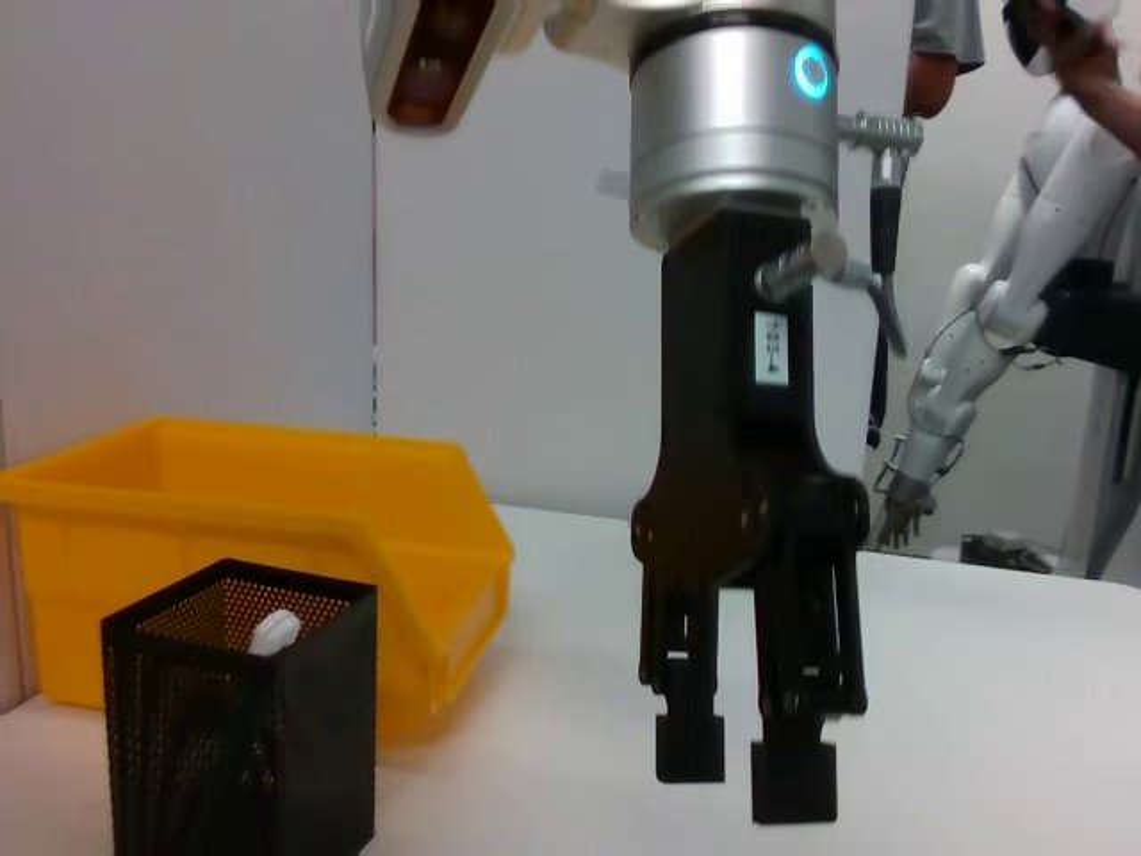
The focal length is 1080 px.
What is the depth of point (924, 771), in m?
0.518
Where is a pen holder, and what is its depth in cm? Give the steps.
Position in the image: (239, 723)
Edge pixels: (106, 707), (377, 707)
Span in pixels = 377 − 106 = 271 px
Real span ≈ 9.8 cm
Depth = focal length × real span / span in pixels = 1080 × 9.8 / 271 = 39.1 cm
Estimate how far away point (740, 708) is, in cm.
56.9
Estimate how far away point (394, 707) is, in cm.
49.8
